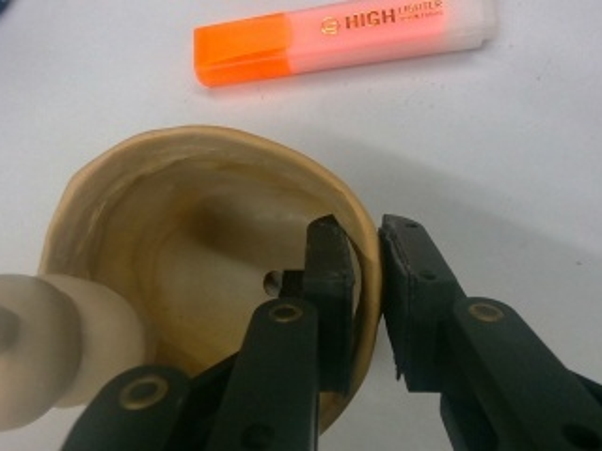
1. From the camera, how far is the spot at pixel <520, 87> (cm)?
14.9 cm
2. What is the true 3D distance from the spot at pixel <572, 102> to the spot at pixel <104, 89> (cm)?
20.0 cm
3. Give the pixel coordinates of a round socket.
No round socket in view, so I can't say.
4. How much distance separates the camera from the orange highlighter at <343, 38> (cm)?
15.3 cm
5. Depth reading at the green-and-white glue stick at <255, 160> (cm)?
I don't see a green-and-white glue stick.
